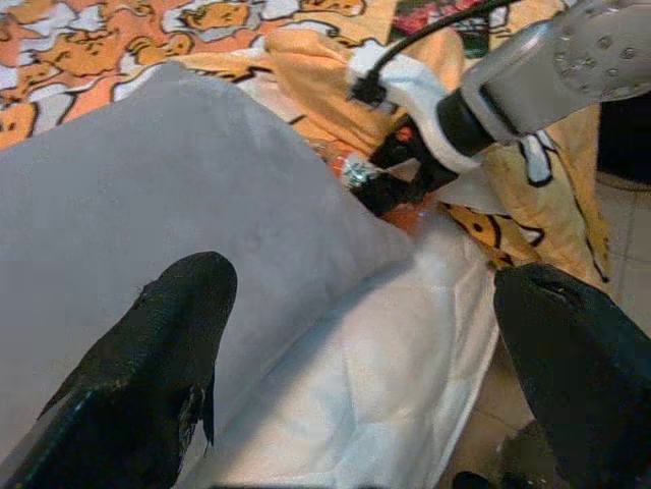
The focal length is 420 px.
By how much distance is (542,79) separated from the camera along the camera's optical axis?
0.221m

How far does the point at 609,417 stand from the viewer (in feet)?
0.211

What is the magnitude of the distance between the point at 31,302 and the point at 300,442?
18.4cm

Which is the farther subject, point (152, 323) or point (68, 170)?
point (68, 170)

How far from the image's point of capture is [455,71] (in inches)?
13.83

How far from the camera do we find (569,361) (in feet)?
0.240

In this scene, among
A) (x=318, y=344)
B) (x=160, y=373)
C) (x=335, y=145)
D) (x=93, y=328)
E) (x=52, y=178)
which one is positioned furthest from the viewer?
(x=335, y=145)

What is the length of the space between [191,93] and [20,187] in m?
0.115

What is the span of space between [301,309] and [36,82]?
22.44 inches

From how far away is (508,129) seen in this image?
0.820 ft

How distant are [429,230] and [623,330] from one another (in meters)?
0.323

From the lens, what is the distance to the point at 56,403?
0.056 meters

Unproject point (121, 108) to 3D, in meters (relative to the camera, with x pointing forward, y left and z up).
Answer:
(0.254, 0.130, 0.087)

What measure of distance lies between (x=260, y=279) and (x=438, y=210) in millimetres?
224

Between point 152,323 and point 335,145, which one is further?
point 335,145

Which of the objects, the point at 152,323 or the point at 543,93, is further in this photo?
the point at 543,93

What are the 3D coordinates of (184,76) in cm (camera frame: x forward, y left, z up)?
(28.1, 10.0, 11.8)

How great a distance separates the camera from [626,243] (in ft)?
3.355

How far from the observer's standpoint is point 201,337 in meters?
0.080

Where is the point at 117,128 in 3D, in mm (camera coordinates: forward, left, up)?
(245, 127, 72)

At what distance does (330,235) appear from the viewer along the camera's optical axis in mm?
268

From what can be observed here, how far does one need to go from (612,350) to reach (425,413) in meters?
0.298

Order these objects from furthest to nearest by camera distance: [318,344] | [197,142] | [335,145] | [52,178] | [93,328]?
[335,145], [318,344], [197,142], [52,178], [93,328]
